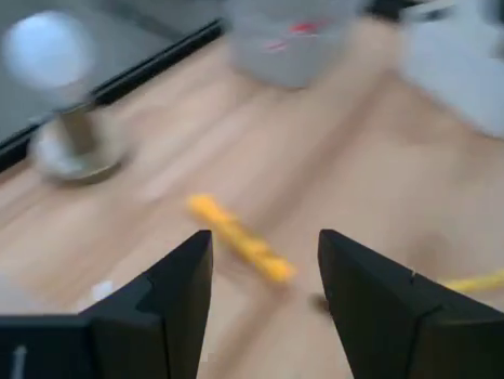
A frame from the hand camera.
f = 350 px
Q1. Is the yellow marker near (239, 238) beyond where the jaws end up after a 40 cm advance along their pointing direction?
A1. No.

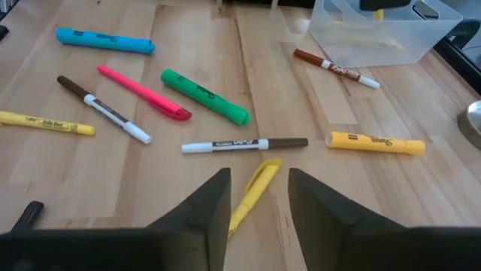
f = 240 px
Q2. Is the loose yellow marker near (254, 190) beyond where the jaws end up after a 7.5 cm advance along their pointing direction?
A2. Yes.

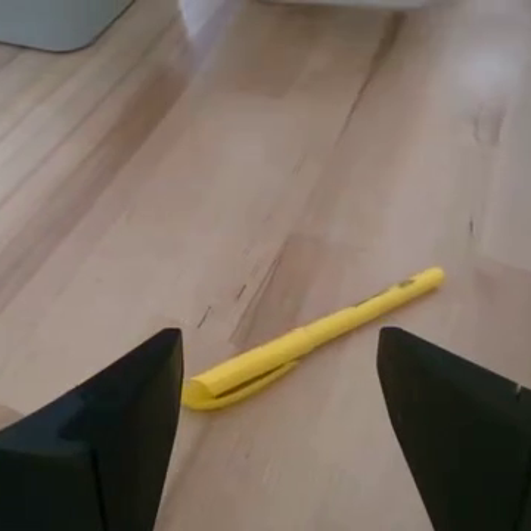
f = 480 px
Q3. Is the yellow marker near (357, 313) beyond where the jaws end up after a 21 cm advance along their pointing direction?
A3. No.

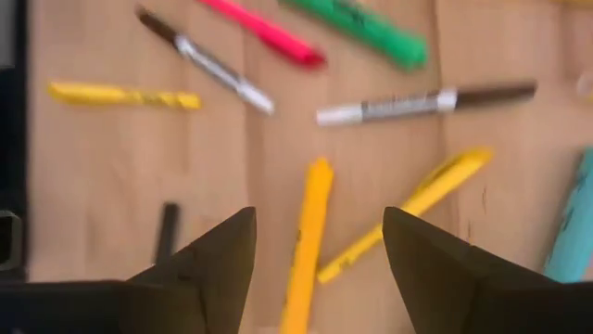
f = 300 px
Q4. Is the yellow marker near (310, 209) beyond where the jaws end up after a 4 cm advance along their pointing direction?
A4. Yes.

